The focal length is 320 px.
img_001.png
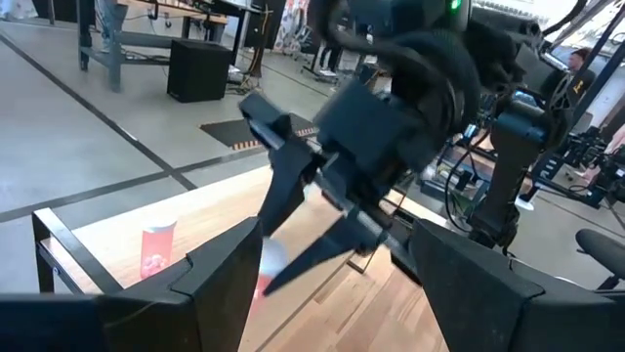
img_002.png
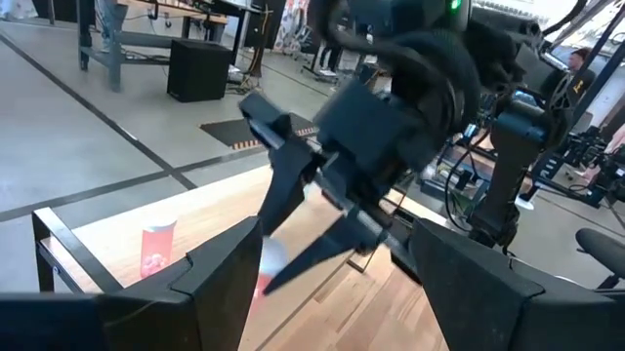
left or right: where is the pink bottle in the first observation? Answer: left
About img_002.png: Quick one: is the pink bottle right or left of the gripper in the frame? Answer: left
